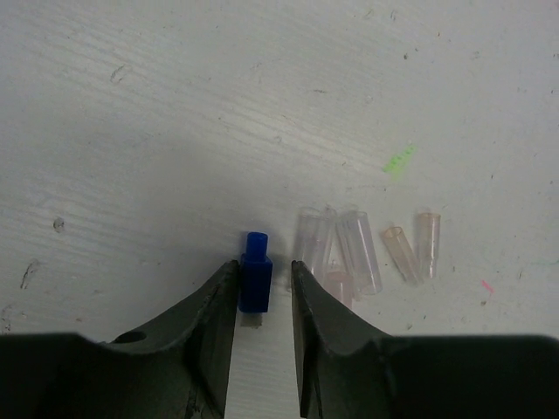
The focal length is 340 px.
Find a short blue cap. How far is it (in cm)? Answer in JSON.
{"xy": [255, 281], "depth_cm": 14.1}
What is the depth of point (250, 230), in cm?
15.0
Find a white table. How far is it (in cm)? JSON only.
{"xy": [175, 105], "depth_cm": 13.4}
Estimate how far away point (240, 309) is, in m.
0.143
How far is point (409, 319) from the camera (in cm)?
18.3
